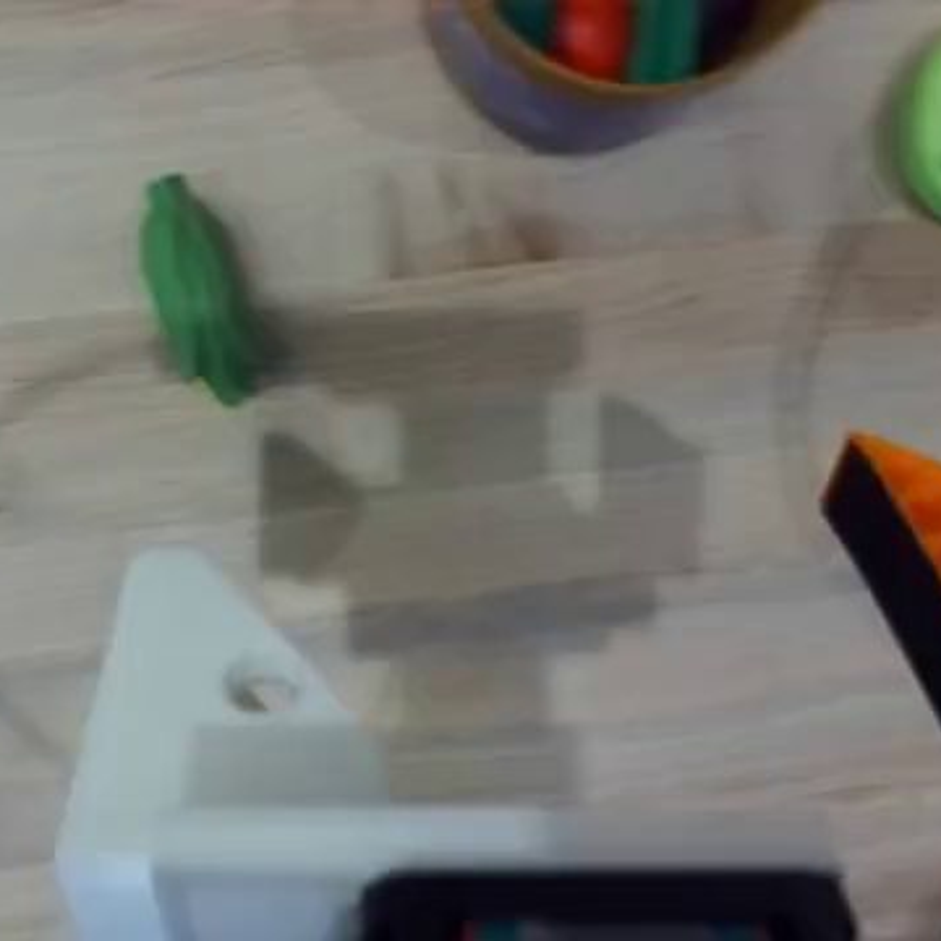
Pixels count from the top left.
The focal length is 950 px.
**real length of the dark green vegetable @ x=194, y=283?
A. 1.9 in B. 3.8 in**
B. 3.8 in

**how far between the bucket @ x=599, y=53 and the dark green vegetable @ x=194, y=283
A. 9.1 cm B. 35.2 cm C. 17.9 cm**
C. 17.9 cm

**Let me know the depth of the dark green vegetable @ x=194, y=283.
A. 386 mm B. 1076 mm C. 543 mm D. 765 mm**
A. 386 mm

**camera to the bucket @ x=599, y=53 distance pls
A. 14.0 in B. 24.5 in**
A. 14.0 in

